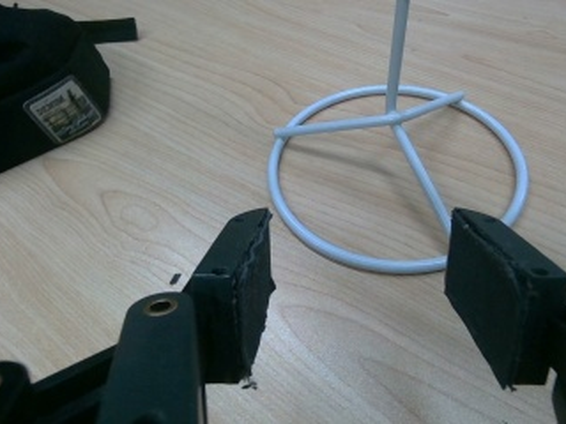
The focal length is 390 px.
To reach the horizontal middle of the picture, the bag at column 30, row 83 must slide right.
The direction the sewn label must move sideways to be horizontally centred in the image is right.
